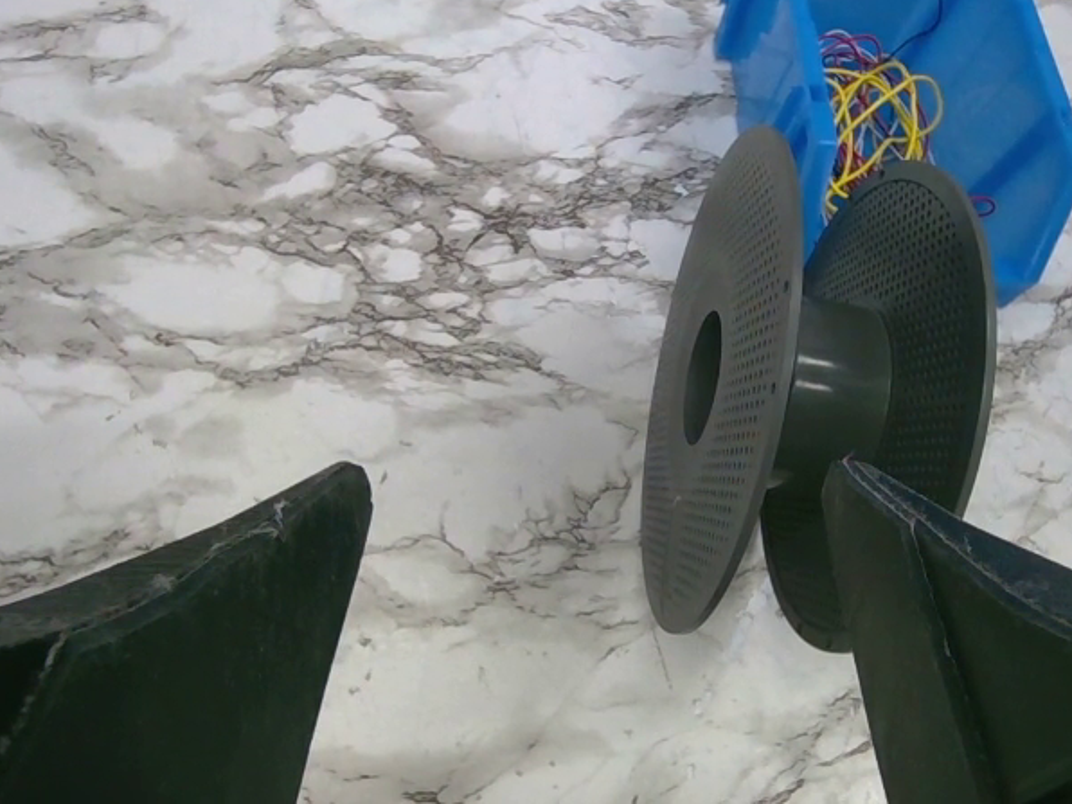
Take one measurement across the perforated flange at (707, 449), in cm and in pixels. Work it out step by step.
Real span ≈ 18.0 cm
Edge pixels: (670, 631), (774, 131)
Span in pixels = √((774 - 670)² + (631 - 131)²) = 511 px
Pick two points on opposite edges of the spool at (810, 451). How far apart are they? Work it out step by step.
Real span ≈ 19.1 cm
Edge pixels: (780, 603), (864, 184)
Span in pixels = √((864 - 780)² + (603 - 184)²) = 427 px
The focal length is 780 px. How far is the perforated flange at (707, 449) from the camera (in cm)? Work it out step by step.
Depth = focal length × real span / span in pixels = 780 × 18.0 / 511 = 27.5 cm
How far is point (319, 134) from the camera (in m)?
0.439
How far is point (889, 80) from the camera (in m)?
0.522
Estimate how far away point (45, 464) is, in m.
0.345
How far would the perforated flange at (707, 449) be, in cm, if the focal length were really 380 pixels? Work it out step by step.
Depth = focal length × real span / span in pixels = 380 × 18.0 / 511 = 13.4 cm
